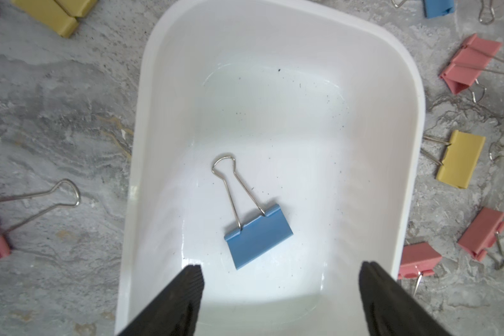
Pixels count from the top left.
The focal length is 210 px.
Annotating this image, I draw a line starting at the gripper and ending at the yellow clip @ 465,147. Does it head left or right?
Right.

Which half of a mirrored copy of this photo contains the yellow clip @ 465,147, left or right?
Left.

